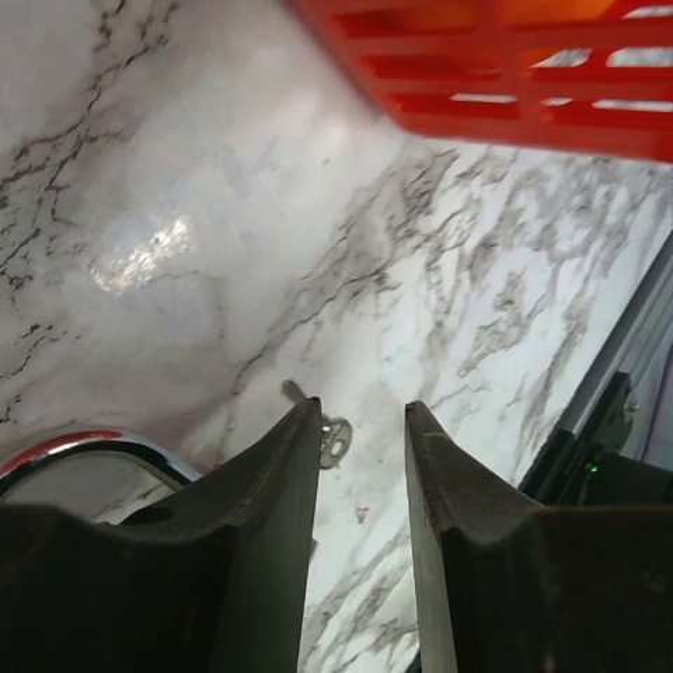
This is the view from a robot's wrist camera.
Is the red basket @ (452, 66) further left than the gripper is? no
From this vantage point, how far off is the red basket @ (452, 66)? 0.141 metres
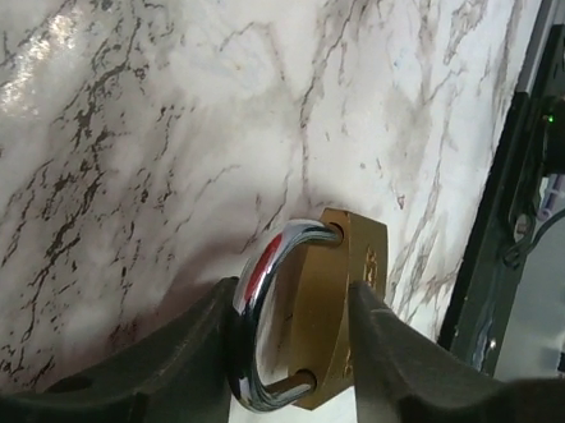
From this vantage point, how far off is the brass rectangular padlock @ (318, 343)? 0.163 metres
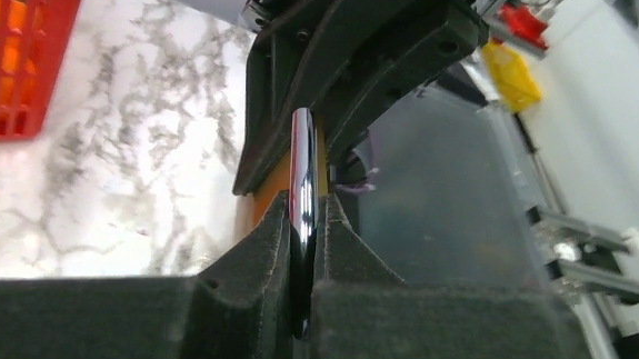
From this vantage point, how far off is the red basket @ (26, 0)? 0.308 metres
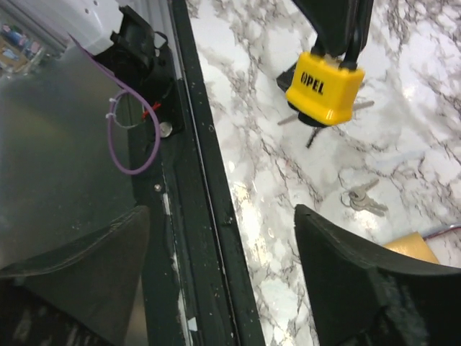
From this vantage point, how far off is the yellow padlock @ (322, 91)? 0.178 metres
